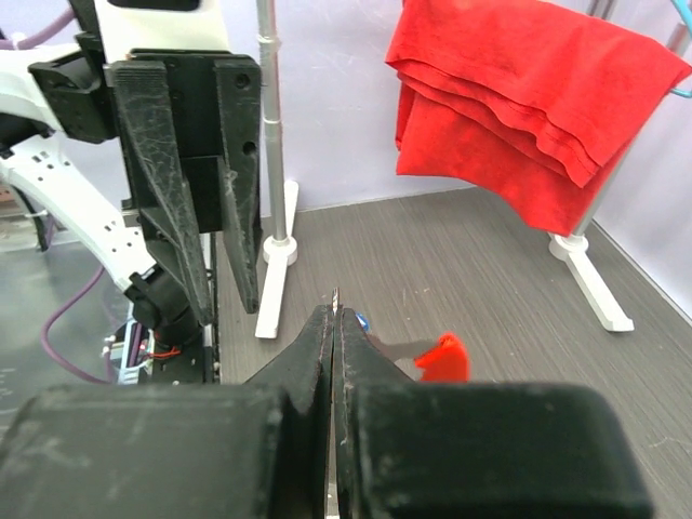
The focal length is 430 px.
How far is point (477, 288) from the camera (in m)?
0.69
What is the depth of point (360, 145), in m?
0.82
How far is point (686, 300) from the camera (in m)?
0.66
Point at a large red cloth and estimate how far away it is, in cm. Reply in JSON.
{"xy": [527, 97], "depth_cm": 49.1}
